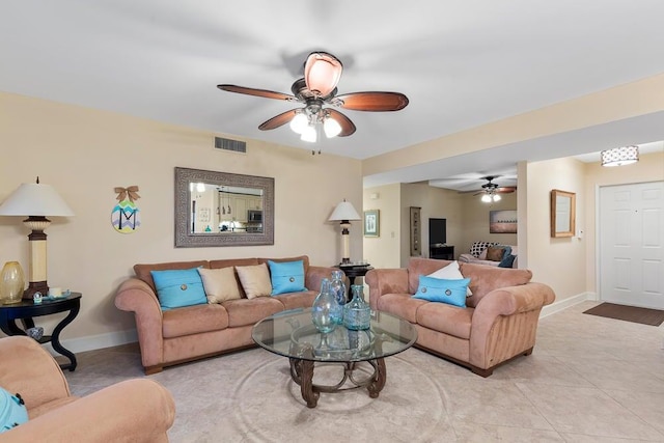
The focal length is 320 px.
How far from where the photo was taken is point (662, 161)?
4707 mm

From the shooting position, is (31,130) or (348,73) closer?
(348,73)

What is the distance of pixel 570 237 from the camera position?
197 inches

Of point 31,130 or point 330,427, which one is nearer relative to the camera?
point 330,427

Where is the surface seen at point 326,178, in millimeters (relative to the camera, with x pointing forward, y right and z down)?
(4891, -88, -659)

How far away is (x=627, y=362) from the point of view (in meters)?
2.90

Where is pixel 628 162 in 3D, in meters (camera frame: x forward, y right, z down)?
(4.31, 4.04, -0.81)

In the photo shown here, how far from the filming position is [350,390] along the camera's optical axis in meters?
2.16

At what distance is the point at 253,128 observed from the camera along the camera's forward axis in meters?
3.73

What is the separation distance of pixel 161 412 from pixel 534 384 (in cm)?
267

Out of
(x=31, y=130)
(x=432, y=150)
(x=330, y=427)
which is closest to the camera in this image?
(x=330, y=427)

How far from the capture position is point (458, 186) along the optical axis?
764 centimetres

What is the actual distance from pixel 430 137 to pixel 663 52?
7.01ft

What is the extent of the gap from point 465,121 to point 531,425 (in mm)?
2796

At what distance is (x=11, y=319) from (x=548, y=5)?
13.5 ft

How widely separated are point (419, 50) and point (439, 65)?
282mm

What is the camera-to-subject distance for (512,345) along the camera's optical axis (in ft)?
9.11

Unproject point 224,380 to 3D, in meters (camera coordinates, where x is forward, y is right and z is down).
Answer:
(2.54, -0.86, 1.28)

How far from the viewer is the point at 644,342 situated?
3408 mm

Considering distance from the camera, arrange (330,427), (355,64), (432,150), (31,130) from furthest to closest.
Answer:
1. (432,150)
2. (31,130)
3. (355,64)
4. (330,427)

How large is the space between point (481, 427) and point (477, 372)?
766mm

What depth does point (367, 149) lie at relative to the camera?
4.67m

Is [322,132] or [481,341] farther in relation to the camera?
[322,132]
